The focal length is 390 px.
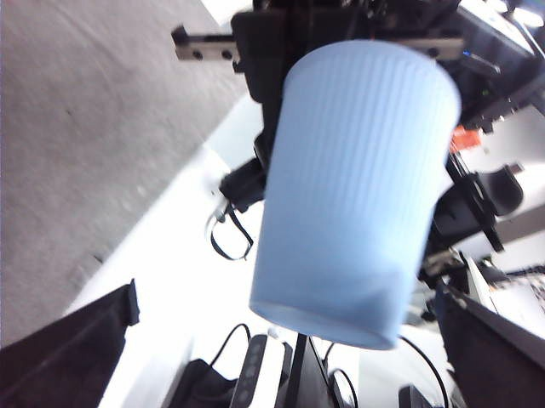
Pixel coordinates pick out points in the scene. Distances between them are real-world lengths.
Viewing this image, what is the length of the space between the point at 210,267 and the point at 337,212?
0.371 metres

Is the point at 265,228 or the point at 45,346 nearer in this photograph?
the point at 45,346

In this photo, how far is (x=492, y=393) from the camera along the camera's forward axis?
85mm

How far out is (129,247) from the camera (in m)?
0.386

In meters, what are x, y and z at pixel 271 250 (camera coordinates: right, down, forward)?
(-0.004, 0.016, 0.132)

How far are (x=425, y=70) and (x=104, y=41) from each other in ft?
1.608

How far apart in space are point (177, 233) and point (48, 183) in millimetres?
145

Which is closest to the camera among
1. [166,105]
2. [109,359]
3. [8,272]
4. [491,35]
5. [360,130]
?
[109,359]

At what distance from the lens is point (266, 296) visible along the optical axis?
0.416 ft

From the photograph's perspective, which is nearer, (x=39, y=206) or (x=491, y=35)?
(x=491, y=35)

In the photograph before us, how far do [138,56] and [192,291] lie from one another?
341 mm

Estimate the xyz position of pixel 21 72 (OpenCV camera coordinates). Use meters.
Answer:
(-0.253, -0.126, 0.374)

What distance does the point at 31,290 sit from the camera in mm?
293

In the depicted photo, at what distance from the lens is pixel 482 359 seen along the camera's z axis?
0.289 feet

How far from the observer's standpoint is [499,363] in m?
0.083

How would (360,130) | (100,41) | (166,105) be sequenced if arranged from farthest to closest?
(166,105) → (100,41) → (360,130)

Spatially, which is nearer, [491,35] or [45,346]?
[45,346]

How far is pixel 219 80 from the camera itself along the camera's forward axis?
2.355 ft

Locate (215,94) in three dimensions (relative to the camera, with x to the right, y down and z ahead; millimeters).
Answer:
(-119, -191, 678)

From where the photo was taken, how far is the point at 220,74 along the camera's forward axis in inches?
28.99

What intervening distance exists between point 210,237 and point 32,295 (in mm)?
224

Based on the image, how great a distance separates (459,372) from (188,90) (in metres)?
0.594

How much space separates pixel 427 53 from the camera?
187mm
